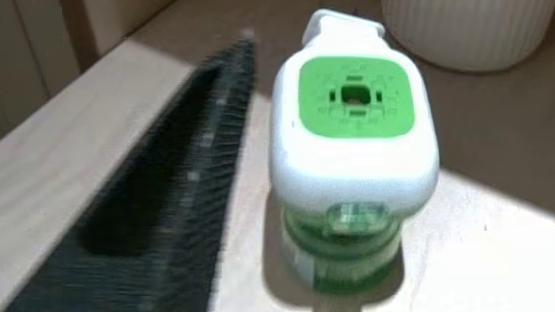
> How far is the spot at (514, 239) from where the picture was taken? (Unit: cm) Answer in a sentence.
Seen from the camera, the spot at (514, 239) lies at a depth of 25.8 cm.
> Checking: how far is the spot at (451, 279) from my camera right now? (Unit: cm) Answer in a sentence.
From the viewpoint of this photo, the spot at (451, 279) is 24.8 cm away.
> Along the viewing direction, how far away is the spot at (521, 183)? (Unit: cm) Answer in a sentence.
The distance from the camera to the spot at (521, 183) is 27.6 cm.
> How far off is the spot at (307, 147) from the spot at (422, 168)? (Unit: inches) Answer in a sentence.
A straight line from the spot at (422, 168) to the spot at (307, 147) would be 1.3 in long.
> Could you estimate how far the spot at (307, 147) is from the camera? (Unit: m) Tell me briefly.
The spot at (307, 147) sits 0.184 m from the camera.
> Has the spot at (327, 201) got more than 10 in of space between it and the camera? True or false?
False
